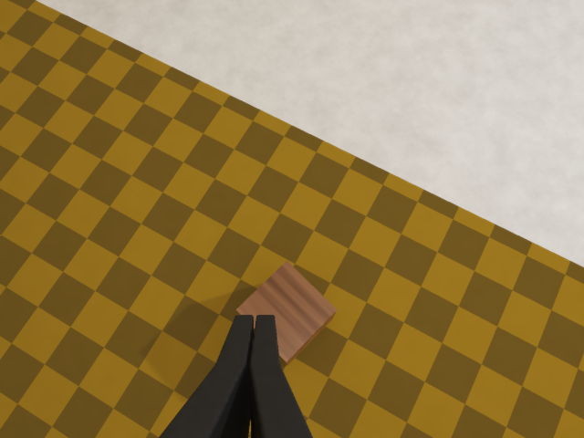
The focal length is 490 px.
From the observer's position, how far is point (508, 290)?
0.799 feet

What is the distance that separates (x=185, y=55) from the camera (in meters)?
1.316

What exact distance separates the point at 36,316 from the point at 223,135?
13.2 cm

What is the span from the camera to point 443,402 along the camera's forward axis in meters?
0.227

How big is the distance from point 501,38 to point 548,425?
132.0 centimetres

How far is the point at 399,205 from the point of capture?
25.9 cm

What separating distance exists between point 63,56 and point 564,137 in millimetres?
1243

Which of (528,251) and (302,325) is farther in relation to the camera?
(528,251)

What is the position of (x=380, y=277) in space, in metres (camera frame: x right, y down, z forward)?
(0.044, 0.029, 0.246)

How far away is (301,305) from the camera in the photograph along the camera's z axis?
21.2 centimetres

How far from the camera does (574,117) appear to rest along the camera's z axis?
4.083ft

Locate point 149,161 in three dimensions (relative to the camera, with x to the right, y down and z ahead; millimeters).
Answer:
(-78, -31, 268)

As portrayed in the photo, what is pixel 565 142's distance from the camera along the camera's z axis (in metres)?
1.222

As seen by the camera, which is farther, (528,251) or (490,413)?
(528,251)

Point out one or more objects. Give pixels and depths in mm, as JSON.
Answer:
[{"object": "cube", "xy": [290, 309], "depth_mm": 211}]

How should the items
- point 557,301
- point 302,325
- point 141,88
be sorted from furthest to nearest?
point 141,88 → point 557,301 → point 302,325

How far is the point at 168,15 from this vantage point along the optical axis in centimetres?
136.0

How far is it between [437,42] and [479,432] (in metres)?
1.275
